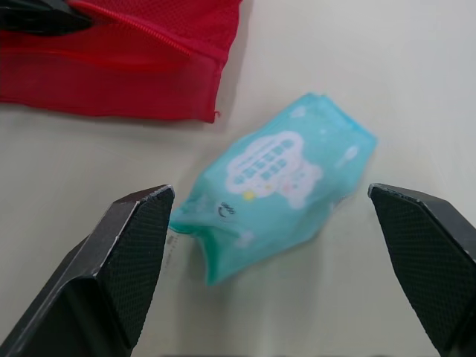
I'm curious how wide the teal wipes packet seen at (274, 167) is.
A) 5.4 cm
B) 8.5 cm
C) 13.5 cm
Answer: A) 5.4 cm
How far is the teal wipes packet seen at (274, 167) from where the picture was taken?
A) 25.8 cm
B) 12.4 cm
C) 17.9 cm
D) 8.6 cm
Answer: B) 12.4 cm
